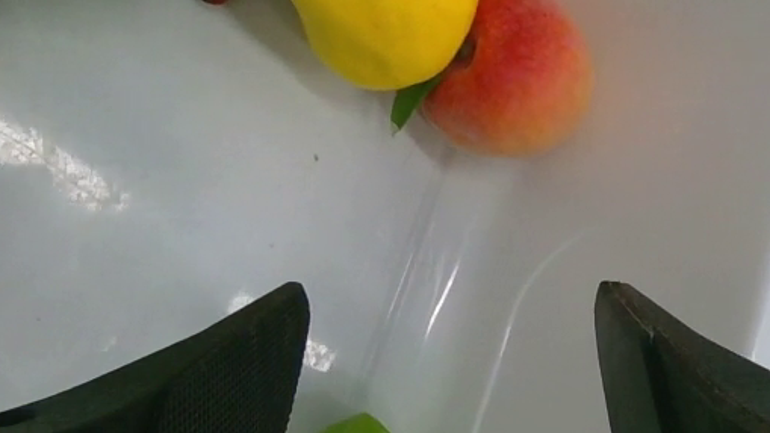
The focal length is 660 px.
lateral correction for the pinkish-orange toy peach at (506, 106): Right by 17 mm
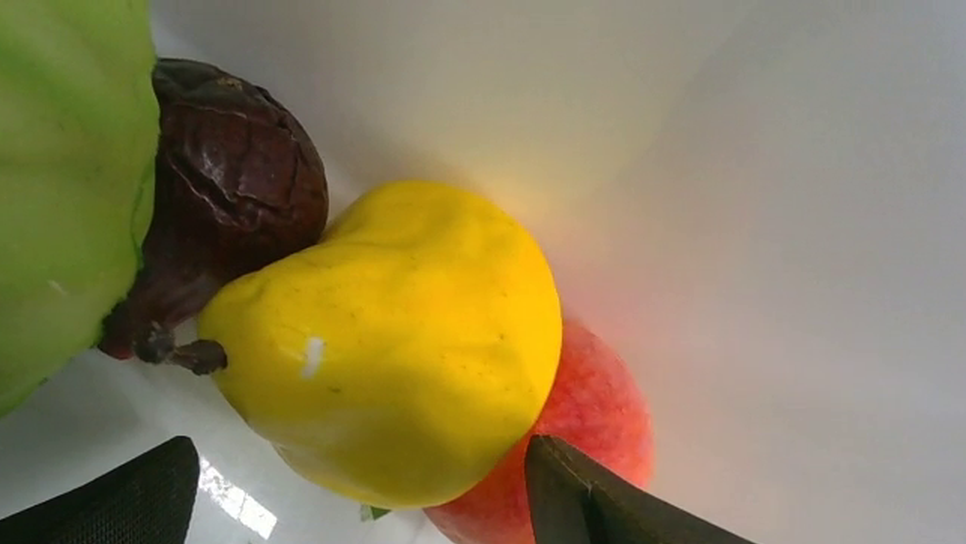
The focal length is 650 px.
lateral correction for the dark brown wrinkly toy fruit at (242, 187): Left by 20 mm
